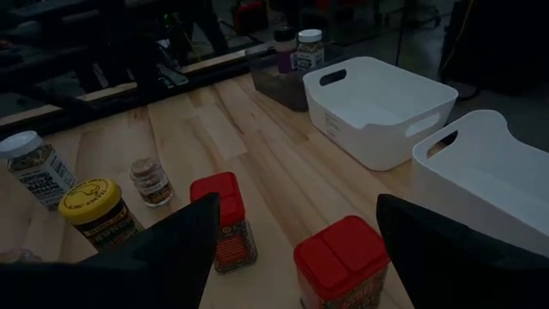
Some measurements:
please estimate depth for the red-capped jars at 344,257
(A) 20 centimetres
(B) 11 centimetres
(A)
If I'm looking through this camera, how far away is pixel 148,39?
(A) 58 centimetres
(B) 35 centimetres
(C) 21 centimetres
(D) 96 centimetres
(A)
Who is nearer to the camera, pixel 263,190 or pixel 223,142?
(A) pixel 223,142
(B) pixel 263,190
(B)
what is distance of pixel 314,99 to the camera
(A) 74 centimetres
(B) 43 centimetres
(B)
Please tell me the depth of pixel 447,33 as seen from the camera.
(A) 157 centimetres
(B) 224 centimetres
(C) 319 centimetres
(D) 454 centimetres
(B)
